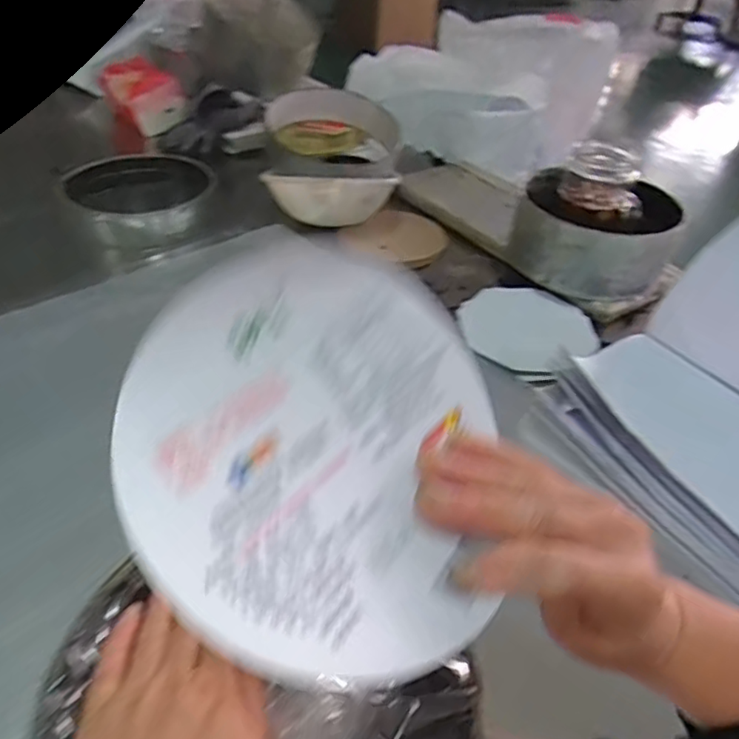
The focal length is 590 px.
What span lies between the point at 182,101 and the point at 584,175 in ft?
2.274

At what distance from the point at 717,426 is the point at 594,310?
0.591 feet

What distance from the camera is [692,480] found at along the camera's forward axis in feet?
1.839

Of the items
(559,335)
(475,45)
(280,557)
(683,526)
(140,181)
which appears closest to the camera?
(280,557)

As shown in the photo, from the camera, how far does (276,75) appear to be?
3.277 feet

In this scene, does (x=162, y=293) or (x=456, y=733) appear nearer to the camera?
(x=456, y=733)

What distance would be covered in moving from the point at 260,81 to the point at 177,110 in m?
0.148

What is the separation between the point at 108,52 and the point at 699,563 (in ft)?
4.070

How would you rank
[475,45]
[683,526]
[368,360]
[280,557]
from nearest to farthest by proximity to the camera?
[280,557] → [368,360] → [683,526] → [475,45]

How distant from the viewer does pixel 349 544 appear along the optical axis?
208 mm

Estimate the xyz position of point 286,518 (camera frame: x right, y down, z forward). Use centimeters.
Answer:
(-2.8, 5.1, 20.4)

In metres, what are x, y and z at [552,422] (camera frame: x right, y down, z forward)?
(0.160, 0.046, 0.520)

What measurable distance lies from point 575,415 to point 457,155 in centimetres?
63.7

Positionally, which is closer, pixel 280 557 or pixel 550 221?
pixel 280 557

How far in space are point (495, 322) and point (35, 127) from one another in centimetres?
101.9

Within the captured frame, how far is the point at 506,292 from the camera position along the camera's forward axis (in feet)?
2.304

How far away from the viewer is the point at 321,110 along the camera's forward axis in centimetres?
88.1

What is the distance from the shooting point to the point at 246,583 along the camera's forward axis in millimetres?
188

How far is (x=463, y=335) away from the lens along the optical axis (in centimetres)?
62.4

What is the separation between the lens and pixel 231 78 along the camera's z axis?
1.011 metres

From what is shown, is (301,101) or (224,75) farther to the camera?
(224,75)

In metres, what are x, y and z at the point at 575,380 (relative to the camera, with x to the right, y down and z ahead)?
(0.180, 0.010, 0.519)

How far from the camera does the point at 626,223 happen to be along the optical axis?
25.65 inches
